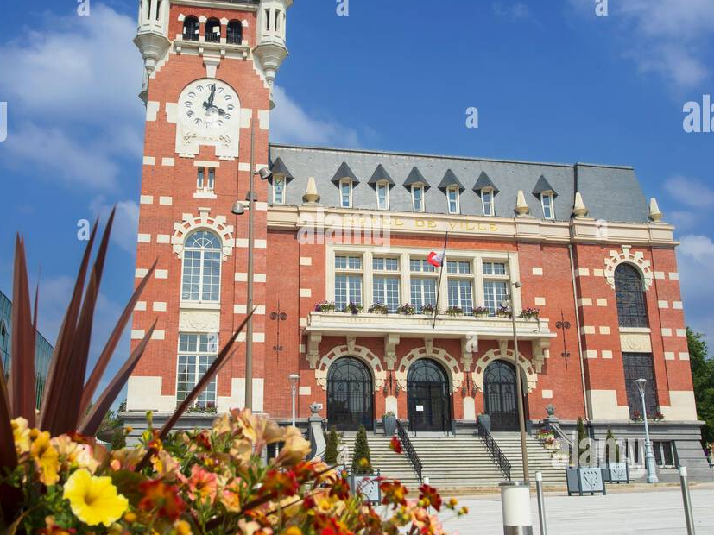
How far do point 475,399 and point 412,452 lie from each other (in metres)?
6.02

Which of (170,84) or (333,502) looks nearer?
(333,502)

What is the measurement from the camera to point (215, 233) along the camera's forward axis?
99.5 ft

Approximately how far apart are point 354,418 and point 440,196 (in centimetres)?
1238

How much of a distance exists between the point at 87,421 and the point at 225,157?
29676 millimetres

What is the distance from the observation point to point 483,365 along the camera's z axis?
1280 inches

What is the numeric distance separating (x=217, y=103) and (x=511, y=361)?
719 inches

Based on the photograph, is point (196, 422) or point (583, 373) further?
point (583, 373)

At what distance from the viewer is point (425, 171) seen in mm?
36666

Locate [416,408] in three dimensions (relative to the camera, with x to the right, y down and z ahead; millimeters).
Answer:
(2727, 6469, 31683)

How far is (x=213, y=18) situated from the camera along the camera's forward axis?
108 ft

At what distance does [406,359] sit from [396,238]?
19.2 ft

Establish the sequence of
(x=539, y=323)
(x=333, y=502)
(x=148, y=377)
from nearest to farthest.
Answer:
(x=333, y=502), (x=148, y=377), (x=539, y=323)

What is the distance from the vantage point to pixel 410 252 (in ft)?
109

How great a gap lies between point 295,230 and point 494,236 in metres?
9.86

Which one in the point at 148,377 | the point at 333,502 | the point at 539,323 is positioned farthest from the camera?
the point at 539,323

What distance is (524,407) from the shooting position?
3294 cm

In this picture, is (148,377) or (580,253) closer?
(148,377)

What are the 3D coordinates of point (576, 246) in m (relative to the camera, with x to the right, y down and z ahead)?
(11.11, -1.07, 35.23)

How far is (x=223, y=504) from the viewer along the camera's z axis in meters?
2.00

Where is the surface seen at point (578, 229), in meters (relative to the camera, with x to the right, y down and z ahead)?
(11.18, -1.90, 35.20)

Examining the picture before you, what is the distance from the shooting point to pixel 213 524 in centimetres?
209

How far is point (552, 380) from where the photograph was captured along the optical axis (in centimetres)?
3285
